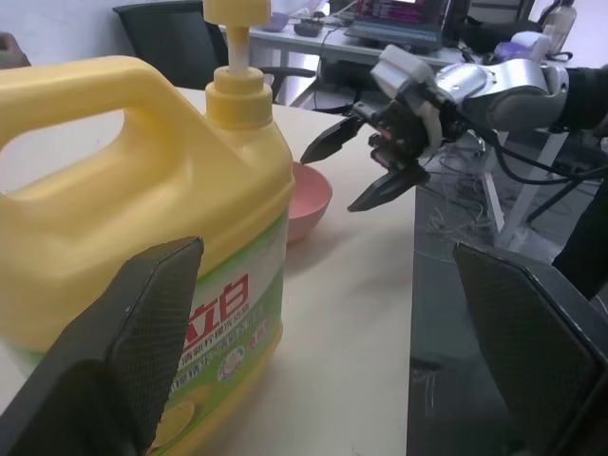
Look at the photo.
Q1. Is pixel (579, 318) at a shallower depth than the bottle located at (123, 218)? Return a boolean.
A1. True

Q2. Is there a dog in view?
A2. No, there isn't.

Q3. What's the depth to pixel (133, 363)? A rough figure will do.
A3. Approx. 6 cm

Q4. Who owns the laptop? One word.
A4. Unknown

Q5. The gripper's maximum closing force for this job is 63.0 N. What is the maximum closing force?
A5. 63.0 N

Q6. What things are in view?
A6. Yellow pump jug, pink bowl, robot arm, tables, chair, laptop, cables

